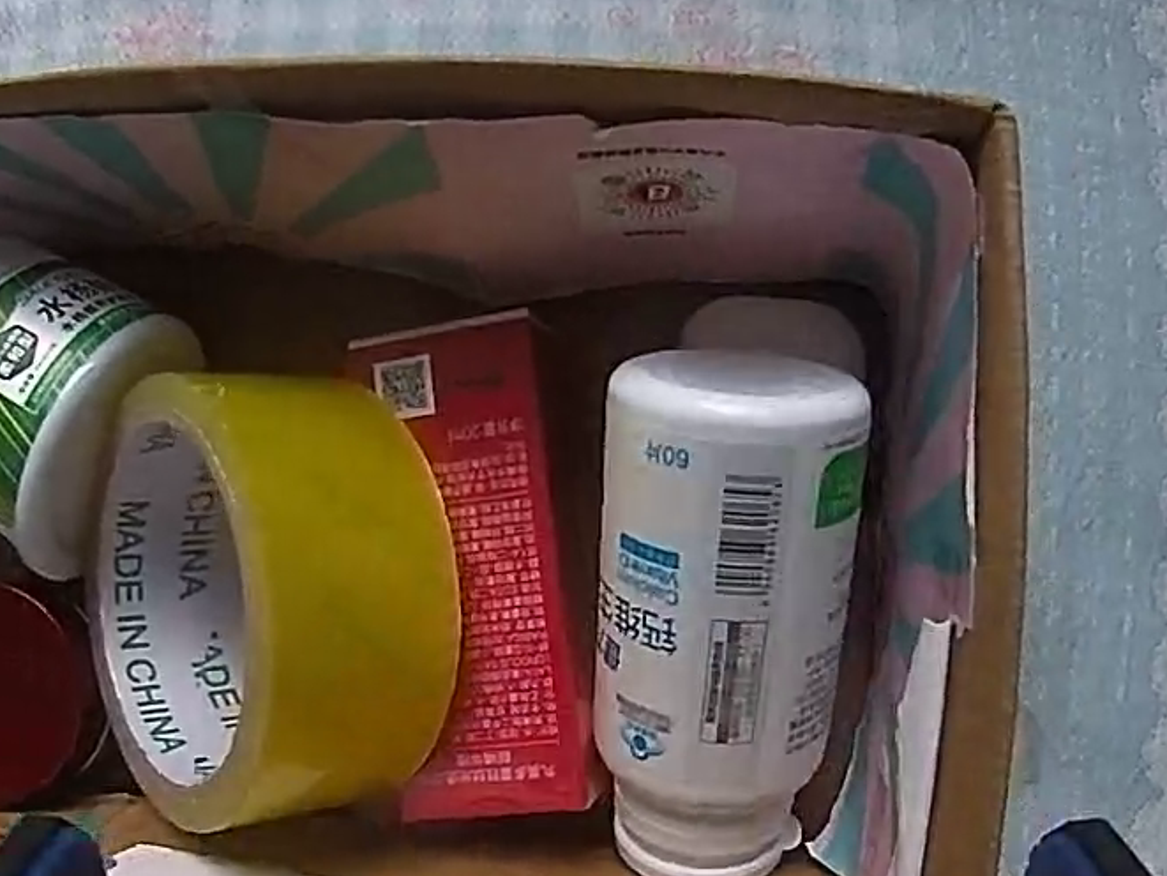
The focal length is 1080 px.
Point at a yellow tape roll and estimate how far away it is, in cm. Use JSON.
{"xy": [274, 594], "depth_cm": 18.1}
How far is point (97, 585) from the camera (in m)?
0.235
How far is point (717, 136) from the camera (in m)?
0.174
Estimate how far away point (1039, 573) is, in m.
0.245
